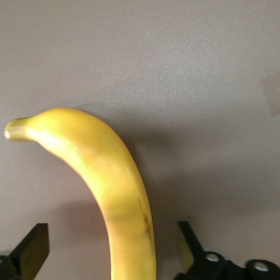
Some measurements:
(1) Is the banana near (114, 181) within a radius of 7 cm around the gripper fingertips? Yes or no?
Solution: yes
